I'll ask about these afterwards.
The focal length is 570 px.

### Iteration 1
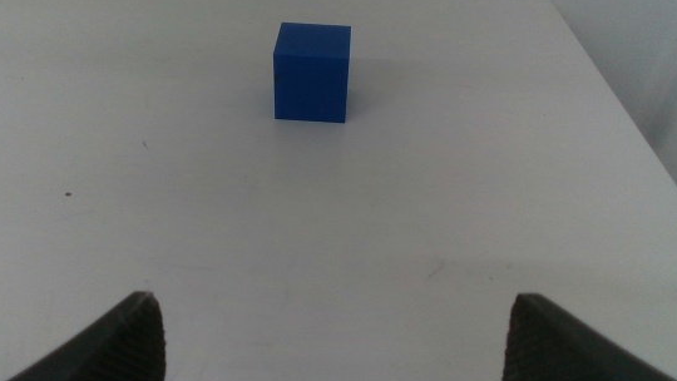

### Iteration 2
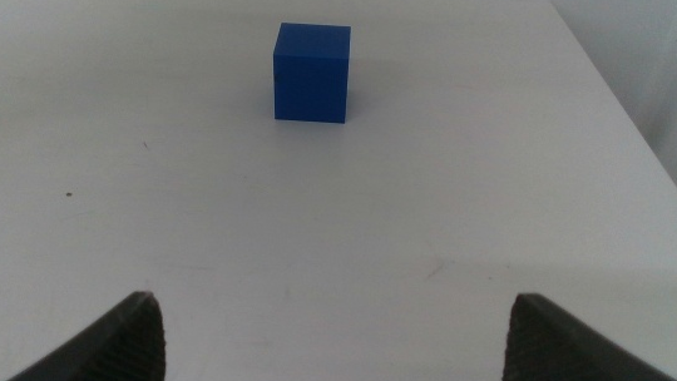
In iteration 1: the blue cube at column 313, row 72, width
5.1 cm
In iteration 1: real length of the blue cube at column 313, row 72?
7.2 cm
